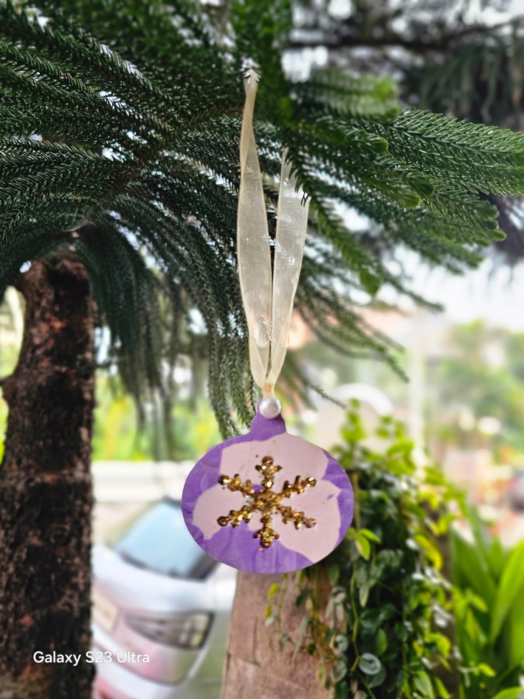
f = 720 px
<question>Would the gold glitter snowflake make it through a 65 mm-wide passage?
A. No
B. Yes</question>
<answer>B. Yes</answer>
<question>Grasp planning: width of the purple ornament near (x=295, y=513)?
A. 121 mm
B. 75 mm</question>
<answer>B. 75 mm</answer>
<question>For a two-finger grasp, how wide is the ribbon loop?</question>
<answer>27 mm</answer>
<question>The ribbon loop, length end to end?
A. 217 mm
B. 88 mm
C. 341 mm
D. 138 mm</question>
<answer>D. 138 mm</answer>
